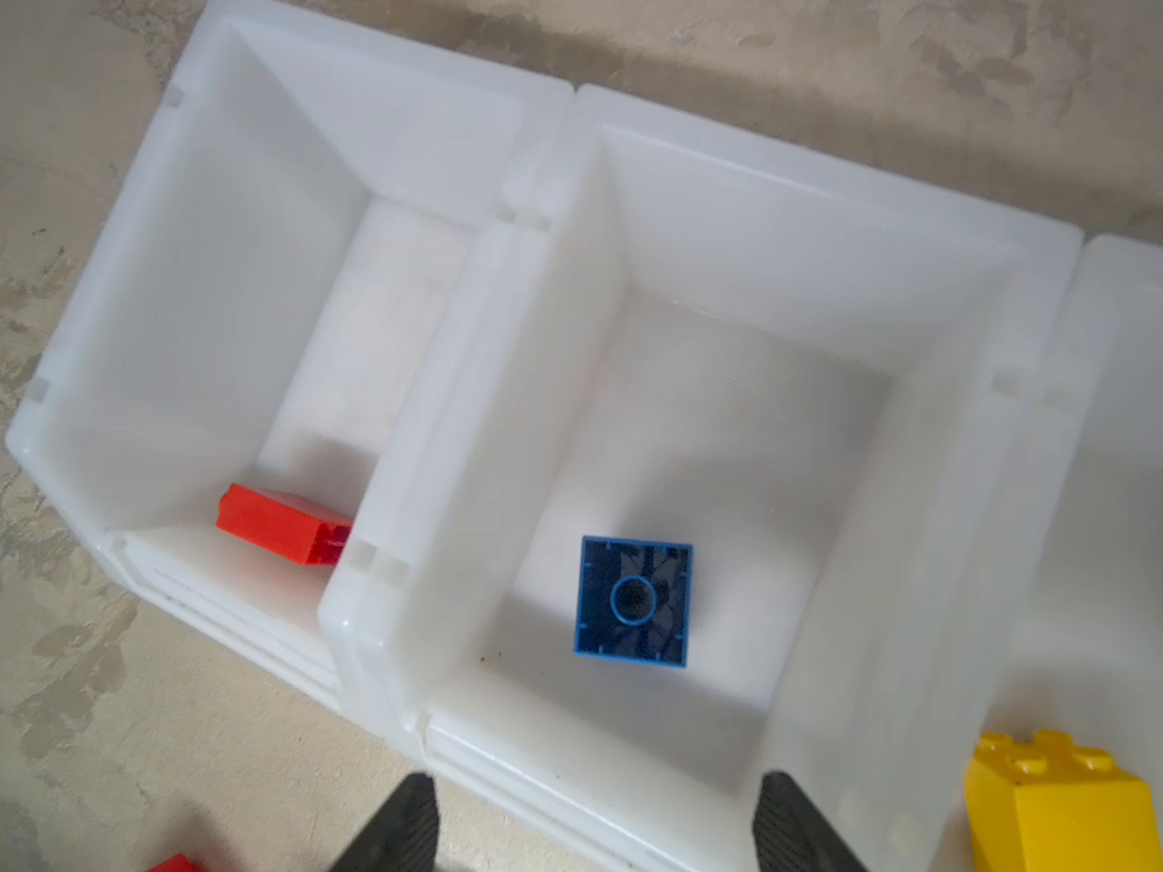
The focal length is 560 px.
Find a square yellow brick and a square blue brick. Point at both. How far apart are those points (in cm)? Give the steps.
Square yellow brick: pixel (1058, 814), depth ≈ 14.7 cm
Square blue brick: pixel (631, 574), depth ≈ 16.7 cm
Difference across the image ≈ 12.4 cm
Depth difference = 16.7 − 14.7 = 2.0 cm
Distance = √(difference across the image² + depth difference²) = √(12.4² + 2.0²) = 12.6 cm
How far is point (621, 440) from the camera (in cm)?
21.0
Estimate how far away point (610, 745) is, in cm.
19.0
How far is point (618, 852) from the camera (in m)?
0.162
